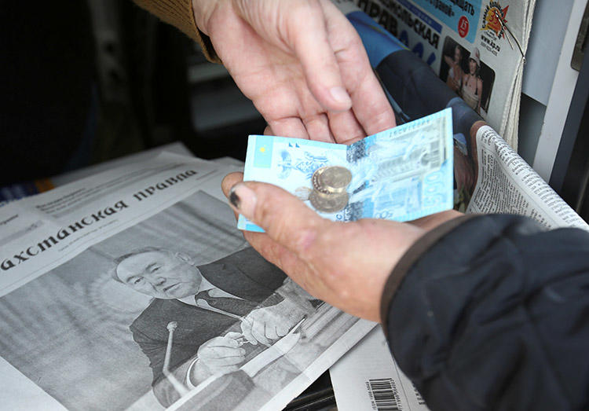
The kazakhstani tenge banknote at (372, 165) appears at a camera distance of 0.461 metres.
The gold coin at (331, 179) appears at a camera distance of 0.464 metres.
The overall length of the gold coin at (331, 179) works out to 0.025 metres.
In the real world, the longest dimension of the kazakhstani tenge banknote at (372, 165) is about 0.127 metres.
